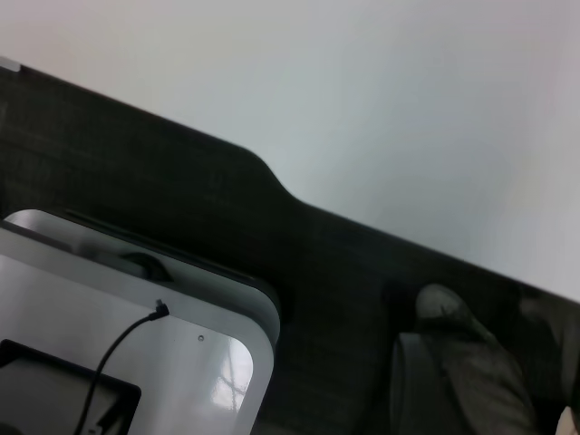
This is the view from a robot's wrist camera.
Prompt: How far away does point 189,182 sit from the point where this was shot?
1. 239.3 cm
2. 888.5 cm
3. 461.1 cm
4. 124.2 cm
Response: 4.

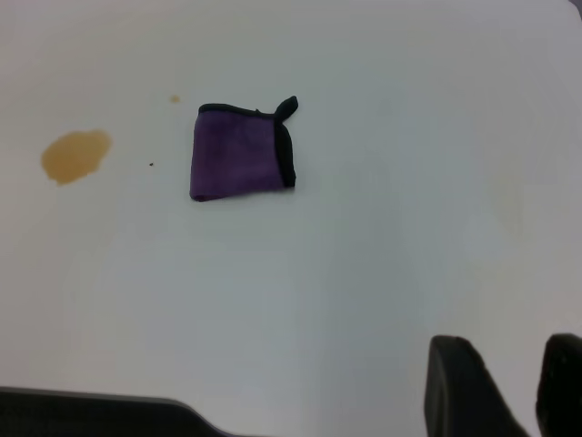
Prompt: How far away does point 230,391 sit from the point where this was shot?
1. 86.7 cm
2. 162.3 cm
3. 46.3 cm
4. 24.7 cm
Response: 3.

